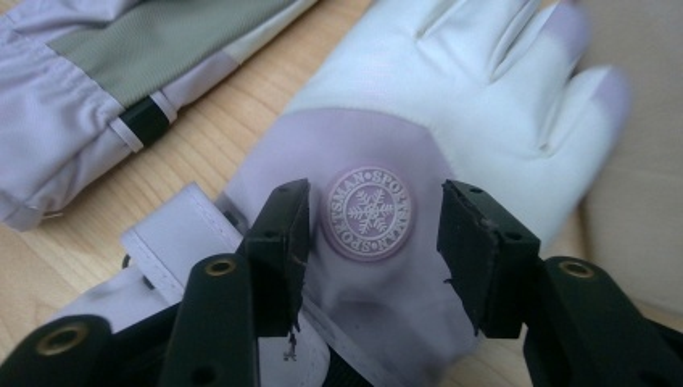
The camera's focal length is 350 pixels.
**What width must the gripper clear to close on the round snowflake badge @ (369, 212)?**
2.3 cm.

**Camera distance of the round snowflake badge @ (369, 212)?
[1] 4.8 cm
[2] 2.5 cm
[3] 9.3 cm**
3

